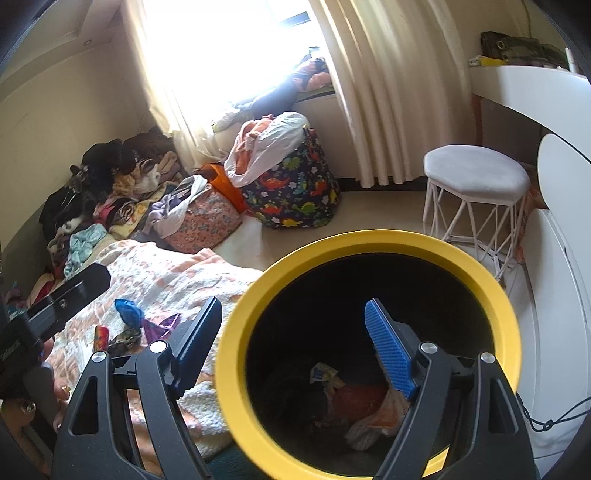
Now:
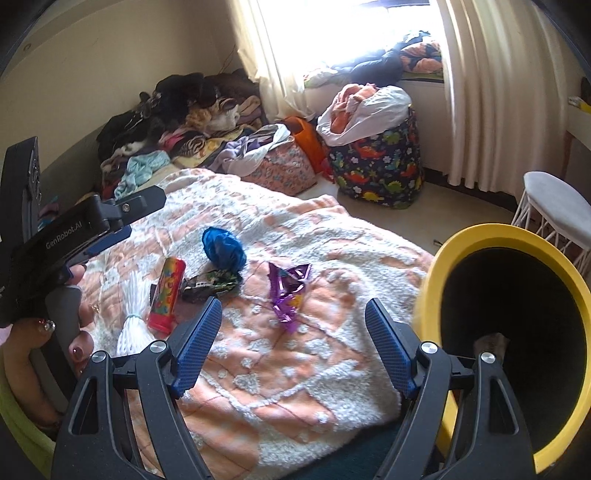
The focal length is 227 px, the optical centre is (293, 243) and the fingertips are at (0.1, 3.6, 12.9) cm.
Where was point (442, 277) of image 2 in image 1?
[249, 310]
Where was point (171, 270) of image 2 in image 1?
[98, 335]
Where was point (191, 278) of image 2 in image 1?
[114, 338]
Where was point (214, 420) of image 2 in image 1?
[145, 436]
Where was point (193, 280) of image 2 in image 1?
[114, 339]
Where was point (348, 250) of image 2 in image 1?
[204, 297]
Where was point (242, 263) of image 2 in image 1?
[140, 321]
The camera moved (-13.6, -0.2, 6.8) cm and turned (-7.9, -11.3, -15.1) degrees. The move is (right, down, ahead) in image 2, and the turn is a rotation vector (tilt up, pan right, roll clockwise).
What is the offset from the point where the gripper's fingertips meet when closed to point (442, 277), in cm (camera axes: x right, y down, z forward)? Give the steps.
Same point in image 1: (249, 310)
Lens distortion: too large to triangulate
Depth by eye: about 15.8 cm
Right of the camera: about 12.4 cm
Down from the camera: about 2.8 cm
From the fingertips = (right, down, depth) - fingertips = (12.4, 2.8, 15.8) - (0.1, 3.6, 12.9) = (12.3, -0.8, 2.9) cm
Between the fingers? no
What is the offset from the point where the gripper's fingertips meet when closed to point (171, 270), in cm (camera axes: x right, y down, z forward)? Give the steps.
Same point in image 1: (98, 335)
Lens distortion: too large to triangulate
Depth by eye: about 24.2 cm
Right of the camera: about -14.6 cm
Down from the camera: about 3.2 cm
From the fingertips = (right, down, depth) - fingertips = (-14.6, 3.2, 24.2) - (0.1, 3.6, 12.9) = (-14.7, -0.4, 11.3) cm
Between the fingers? no
